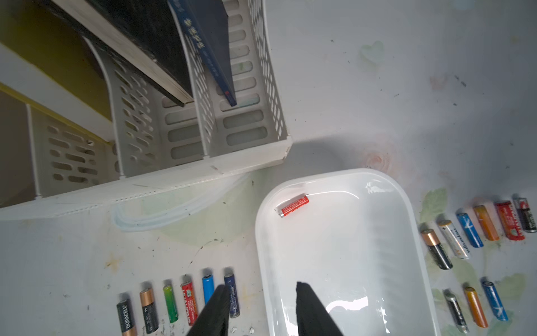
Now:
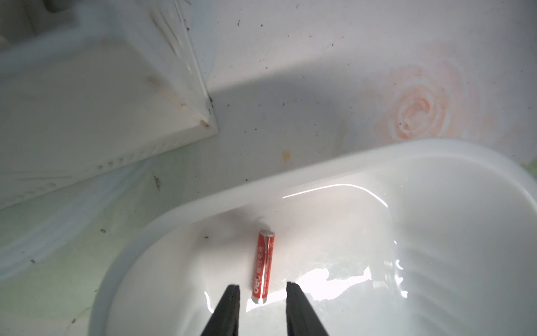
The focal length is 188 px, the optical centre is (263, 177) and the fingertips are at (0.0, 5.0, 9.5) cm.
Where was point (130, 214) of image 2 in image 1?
[238, 196]
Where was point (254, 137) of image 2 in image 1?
[299, 165]
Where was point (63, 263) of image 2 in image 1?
[203, 216]
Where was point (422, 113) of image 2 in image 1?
[377, 163]
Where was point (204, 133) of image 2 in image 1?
[279, 162]
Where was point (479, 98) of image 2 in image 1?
[405, 159]
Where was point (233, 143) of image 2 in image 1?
[290, 168]
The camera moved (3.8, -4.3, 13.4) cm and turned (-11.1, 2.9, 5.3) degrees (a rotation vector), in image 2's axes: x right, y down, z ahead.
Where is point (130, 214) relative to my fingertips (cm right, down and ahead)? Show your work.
Same point in image 1: (238, 196)
Lens distortion: small
Without the rotation = (238, 196) rotated by (11.1, -2.9, -5.3) degrees = (228, 162)
Parallax in x = 228 - 130 = 98 px
Pixels from centre = 228 - 263 = -35 px
Depth = (focal length * move right - pixels from centre * move ahead) / parallax = (188 * 3.8 - (-35) * 13.4) / 98 = (714.4 - (-469)) / 98 = 1183.4 / 98 = 12.1 cm
Right of the camera: about -8.6 cm
Down from the camera: about 2.2 cm
Offset = (right, down, depth) - fingertips = (-8.6, 2.2, 12.1) - (0.0, 5.0, 9.5) = (-8.6, -2.8, 2.6) cm
Is that point where the fingertips would close? no
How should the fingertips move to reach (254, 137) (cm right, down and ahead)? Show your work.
Same point in image 1: (299, 165)
Lens distortion: small
Without the rotation = (299, 165) rotated by (11.1, -2.9, -5.3) degrees = (287, 125)
Parallax in x = 287 - 254 = 33 px
Pixels from centre = 287 - 263 = 24 px
Depth = (focal length * move right - pixels from centre * move ahead) / parallax = (188 * 3.8 - 24 * 13.4) / 33 = (714.4 - 321.6) / 33 = 392.8 / 33 = 11.9 cm
Right of the camera = (x - centre x) * depth / focal length = (254 - 263) * 11.9 / 188 = -0.6 cm
Down from the camera = (y - centre y) * depth / focal length = (137 - 177) * 11.9 / 188 = -2.5 cm
Offset = (right, down, depth) - fingertips = (-0.6, -2.5, 11.9) - (0.0, 5.0, 9.5) = (-0.6, -7.5, 2.4) cm
Is that point where the fingertips would close? no
